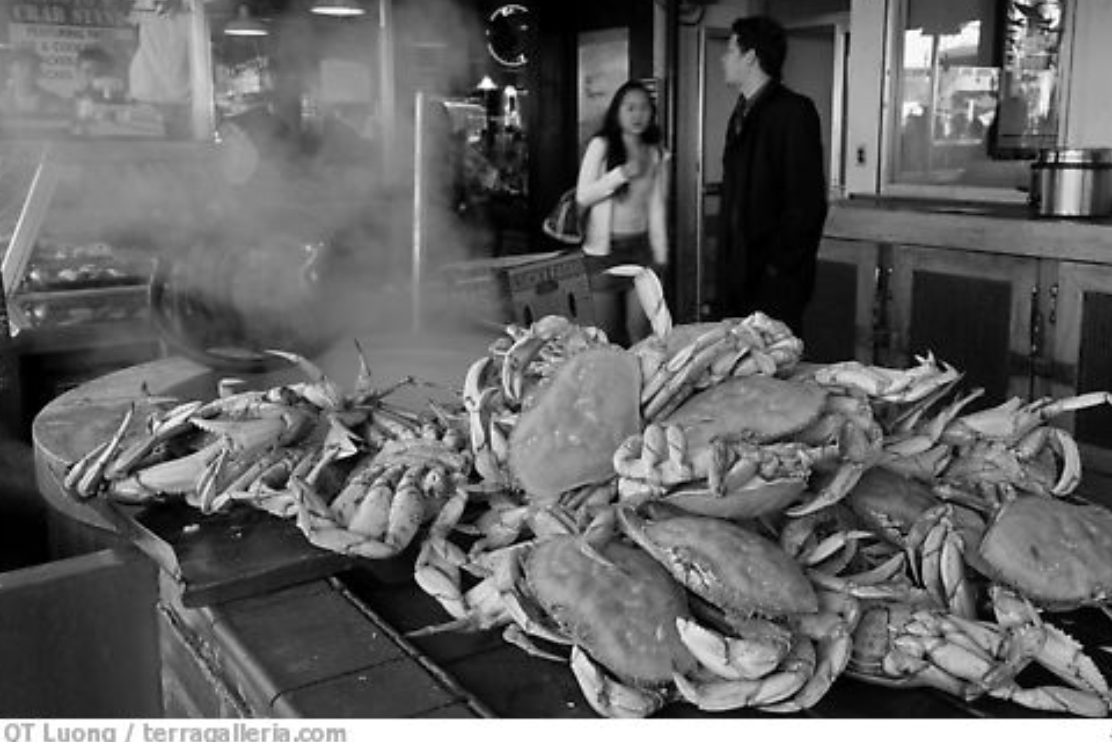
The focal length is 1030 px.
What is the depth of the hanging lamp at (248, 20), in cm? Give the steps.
Edges: (223, 29), (268, 29)
True span: about 30.0 cm
Span in pixels = 268 - 223 = 45 px
Depth = focal length * true span / span in pixels = 1030 * 30.0 / 45 = 686.7 cm
